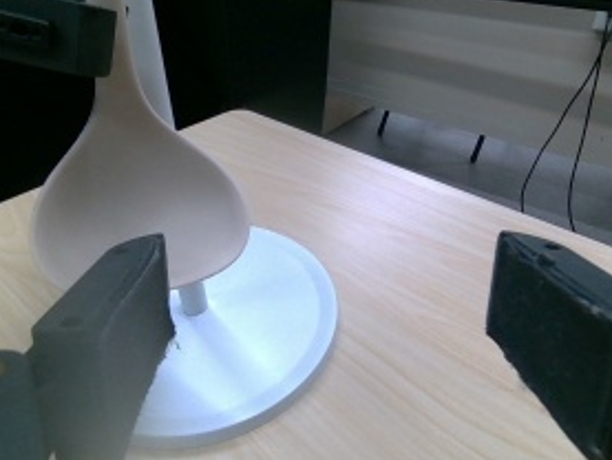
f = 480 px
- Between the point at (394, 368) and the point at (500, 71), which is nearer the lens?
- The point at (394, 368).
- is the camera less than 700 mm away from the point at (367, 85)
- No.
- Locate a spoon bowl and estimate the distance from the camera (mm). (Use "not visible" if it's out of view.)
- (140, 202), 204 mm
